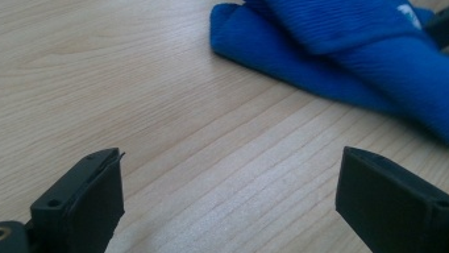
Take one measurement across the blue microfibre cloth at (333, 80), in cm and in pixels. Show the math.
Actual span ≈ 12.6 cm
Opposite edges: (211, 19), (402, 114)
Span in the image = √((402 − 211)² + (114 − 19)²) = 213 px
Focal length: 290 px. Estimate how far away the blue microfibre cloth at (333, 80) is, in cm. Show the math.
Distance = focal length × actual span / span in the image = 290 × 12.6 / 213 = 17.2 cm
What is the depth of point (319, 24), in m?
0.142
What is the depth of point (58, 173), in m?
0.137
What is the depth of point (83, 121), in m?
0.153
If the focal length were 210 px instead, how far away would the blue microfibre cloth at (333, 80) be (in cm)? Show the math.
Distance = focal length × actual span / span in the image = 210 × 12.6 / 213 = 12.4 cm
